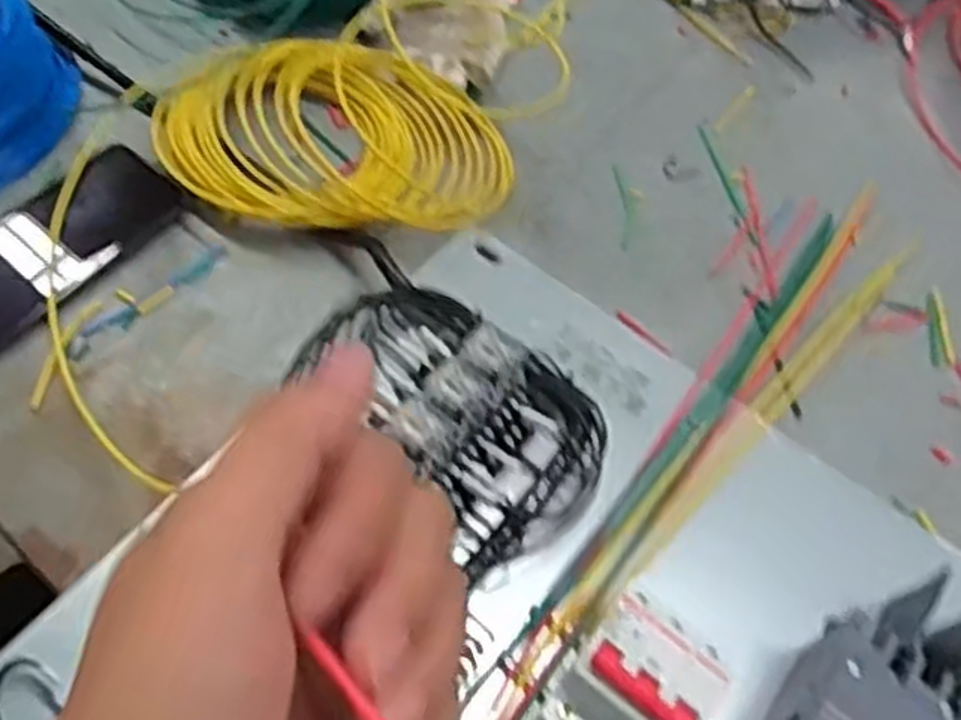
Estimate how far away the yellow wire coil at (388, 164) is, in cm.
64.8
